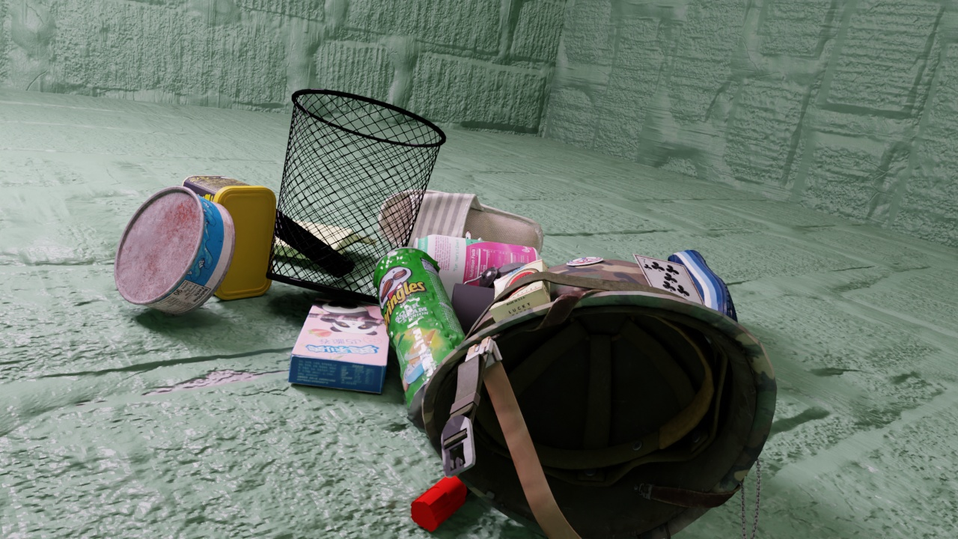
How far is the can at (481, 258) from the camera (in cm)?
89.6
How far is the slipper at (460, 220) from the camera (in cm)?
109.4
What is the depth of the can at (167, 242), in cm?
71.9
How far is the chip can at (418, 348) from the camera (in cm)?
65.0
